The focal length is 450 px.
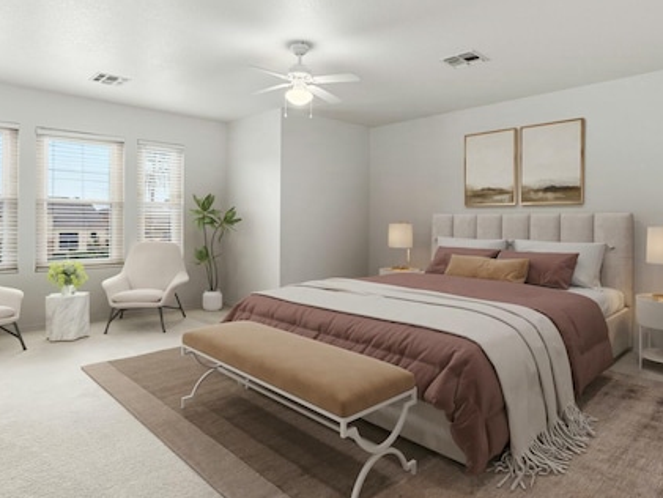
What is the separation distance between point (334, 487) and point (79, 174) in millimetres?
4732

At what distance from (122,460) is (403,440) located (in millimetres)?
1513

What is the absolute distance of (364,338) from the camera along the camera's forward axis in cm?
274

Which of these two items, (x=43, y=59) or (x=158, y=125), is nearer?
(x=43, y=59)

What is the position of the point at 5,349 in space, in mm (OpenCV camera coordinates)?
(-3076, 930, 4299)

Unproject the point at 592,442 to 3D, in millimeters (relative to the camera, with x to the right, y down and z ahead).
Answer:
(1460, 1069, 2633)

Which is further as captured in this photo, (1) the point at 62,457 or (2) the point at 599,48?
(2) the point at 599,48

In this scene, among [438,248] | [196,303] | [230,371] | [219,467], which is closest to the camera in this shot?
[219,467]

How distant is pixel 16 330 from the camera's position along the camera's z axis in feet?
14.1

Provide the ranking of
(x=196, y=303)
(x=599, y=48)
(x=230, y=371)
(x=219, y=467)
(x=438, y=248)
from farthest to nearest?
(x=196, y=303) > (x=438, y=248) > (x=599, y=48) > (x=230, y=371) > (x=219, y=467)

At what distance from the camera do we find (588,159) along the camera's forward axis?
4596 millimetres

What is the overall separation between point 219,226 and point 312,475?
4.34 m

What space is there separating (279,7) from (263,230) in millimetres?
3331

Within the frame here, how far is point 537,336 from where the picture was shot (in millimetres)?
2691

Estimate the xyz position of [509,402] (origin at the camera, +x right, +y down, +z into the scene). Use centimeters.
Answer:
(88, 75, 232)

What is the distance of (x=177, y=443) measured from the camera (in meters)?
2.58

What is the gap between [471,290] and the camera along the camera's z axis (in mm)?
3680

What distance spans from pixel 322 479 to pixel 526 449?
3.38ft

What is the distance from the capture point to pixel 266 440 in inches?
103

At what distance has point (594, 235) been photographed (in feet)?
14.6

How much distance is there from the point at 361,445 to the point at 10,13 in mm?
3471

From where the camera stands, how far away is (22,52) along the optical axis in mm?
3670

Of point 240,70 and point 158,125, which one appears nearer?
point 240,70
